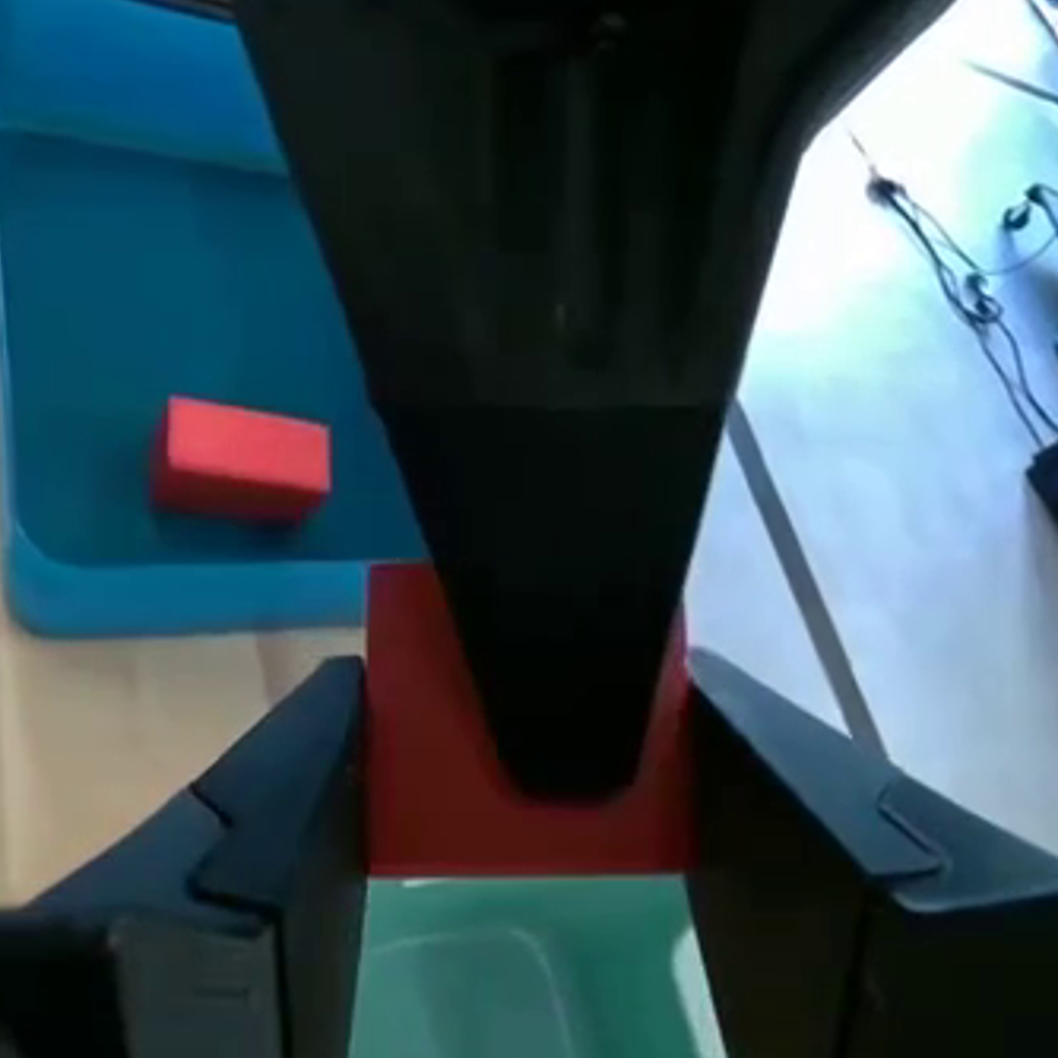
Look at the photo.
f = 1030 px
**Question:** Can u tell how long the red block at <245, 460> is
Use m. A rough figure will do. Just the number.
**Answer:** 0.06

**Question:** What gripper opening do I need for the red block at <245, 460>? Use m. A rough figure will do. Just the number.
**Answer:** 0.04

**Question:** Find the depth of the red block at <245, 460>. Use m. A rough figure will do. Just the number.
**Answer:** 0.37

**Question:** From the camera, how far is the teal bin at <533, 983>? Use m. A rough figure will do. Just the number.
**Answer:** 0.35

